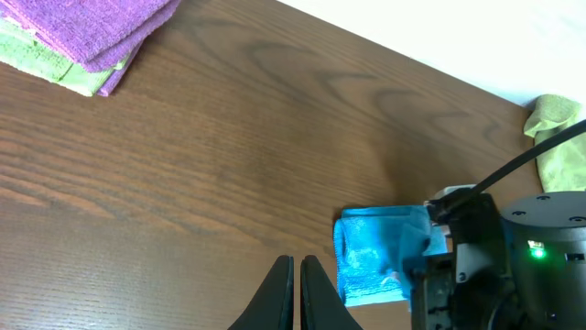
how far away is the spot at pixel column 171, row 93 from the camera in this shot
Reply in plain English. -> The estimated depth of the spot at pixel column 171, row 93 from the camera is 35.7 cm.
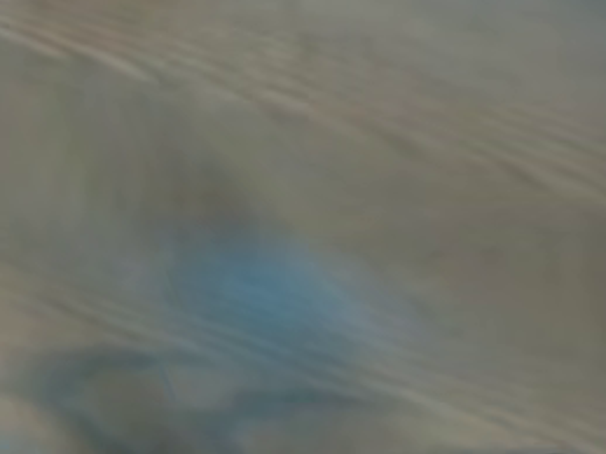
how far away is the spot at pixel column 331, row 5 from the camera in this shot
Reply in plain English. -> The estimated depth of the spot at pixel column 331, row 5 from the camera is 58.4 cm.
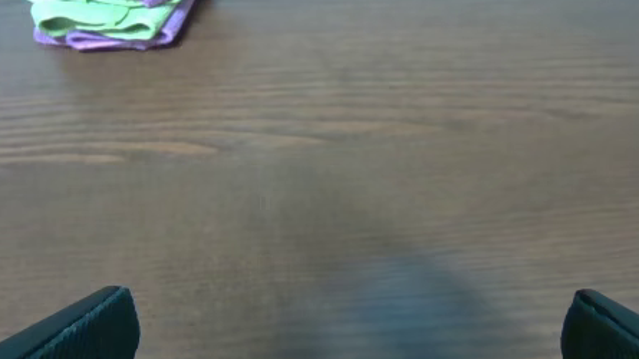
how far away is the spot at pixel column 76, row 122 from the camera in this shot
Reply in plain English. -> The estimated depth of the spot at pixel column 76, row 122 from the camera is 34.6 cm.
